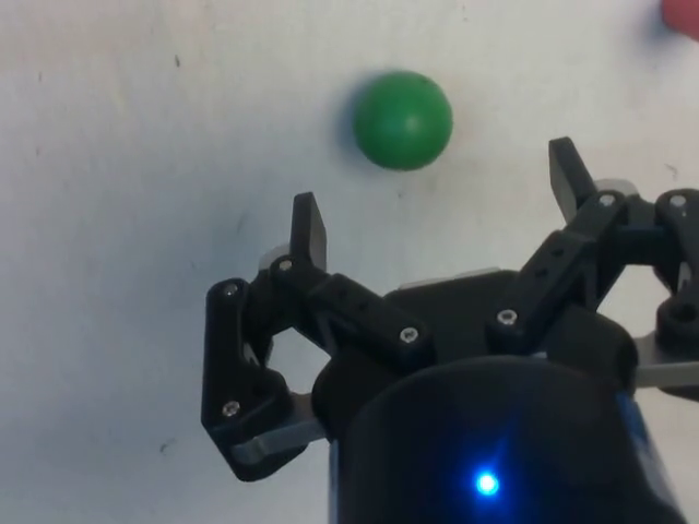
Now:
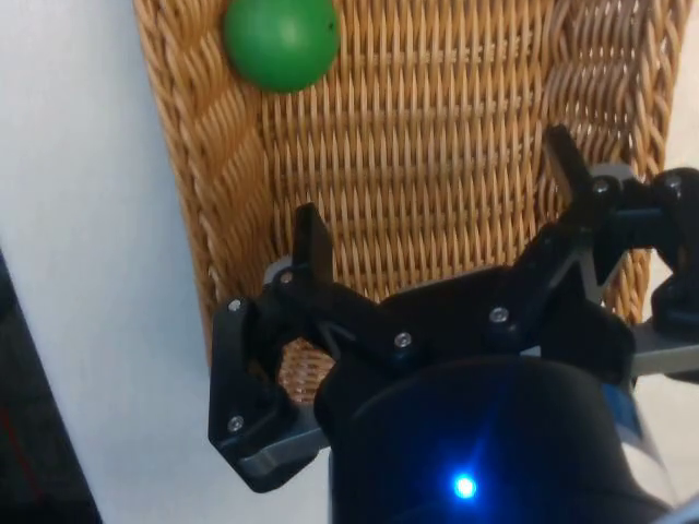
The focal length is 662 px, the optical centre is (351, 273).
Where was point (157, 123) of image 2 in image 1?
out of view
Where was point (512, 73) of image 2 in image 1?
out of view
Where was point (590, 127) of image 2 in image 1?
out of view
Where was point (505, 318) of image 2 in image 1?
moved
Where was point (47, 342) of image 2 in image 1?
out of view
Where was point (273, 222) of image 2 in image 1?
out of view
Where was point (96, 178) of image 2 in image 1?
out of view
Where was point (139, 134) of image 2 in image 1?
out of view
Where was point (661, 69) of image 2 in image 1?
out of view
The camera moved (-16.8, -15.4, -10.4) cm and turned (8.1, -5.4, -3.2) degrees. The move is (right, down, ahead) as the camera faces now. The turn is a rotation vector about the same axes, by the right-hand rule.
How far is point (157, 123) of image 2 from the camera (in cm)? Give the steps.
Match in image 1: out of view, so can't triangulate
Depth: about 30.5 cm
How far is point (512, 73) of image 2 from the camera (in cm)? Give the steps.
Match in image 1: out of view, so can't triangulate
Depth: about 28.9 cm
